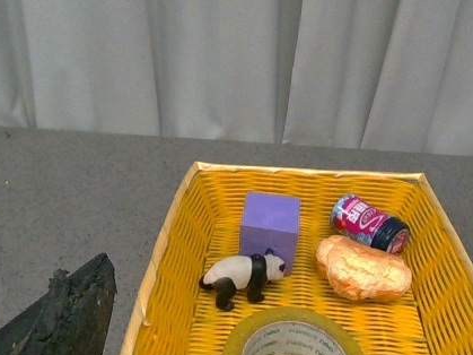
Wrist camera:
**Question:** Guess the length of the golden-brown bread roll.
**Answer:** 9 centimetres.

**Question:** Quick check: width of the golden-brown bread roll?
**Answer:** 5 centimetres.

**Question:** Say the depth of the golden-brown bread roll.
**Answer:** 42 centimetres.

